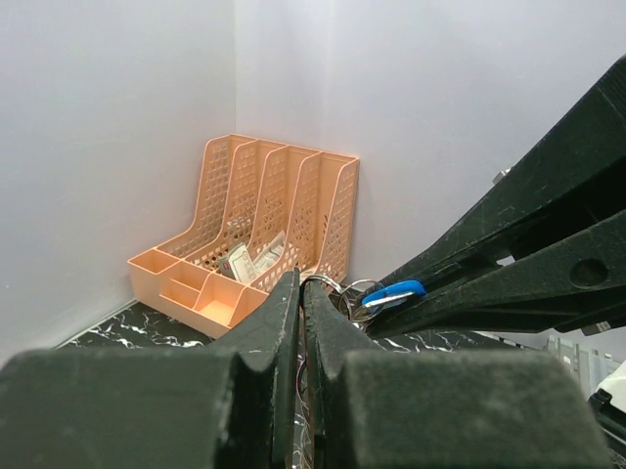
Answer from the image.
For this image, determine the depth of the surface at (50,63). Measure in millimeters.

553

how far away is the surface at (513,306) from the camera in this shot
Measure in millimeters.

138

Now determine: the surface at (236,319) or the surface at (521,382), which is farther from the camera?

surface at (236,319)

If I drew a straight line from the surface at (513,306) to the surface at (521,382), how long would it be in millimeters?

121

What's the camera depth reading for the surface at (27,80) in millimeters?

536

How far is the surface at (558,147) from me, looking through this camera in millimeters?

112

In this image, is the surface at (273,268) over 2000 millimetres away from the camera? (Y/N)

N

